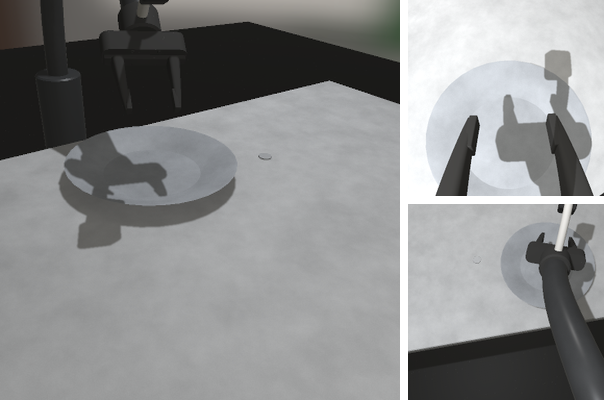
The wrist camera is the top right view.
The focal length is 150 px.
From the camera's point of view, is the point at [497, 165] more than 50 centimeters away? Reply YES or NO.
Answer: NO
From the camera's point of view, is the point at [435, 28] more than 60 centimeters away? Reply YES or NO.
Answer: NO
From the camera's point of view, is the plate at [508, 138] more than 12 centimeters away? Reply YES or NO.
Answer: YES
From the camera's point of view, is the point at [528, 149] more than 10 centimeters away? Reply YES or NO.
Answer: YES
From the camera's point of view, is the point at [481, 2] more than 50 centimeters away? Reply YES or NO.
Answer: NO
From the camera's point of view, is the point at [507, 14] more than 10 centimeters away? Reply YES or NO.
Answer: YES
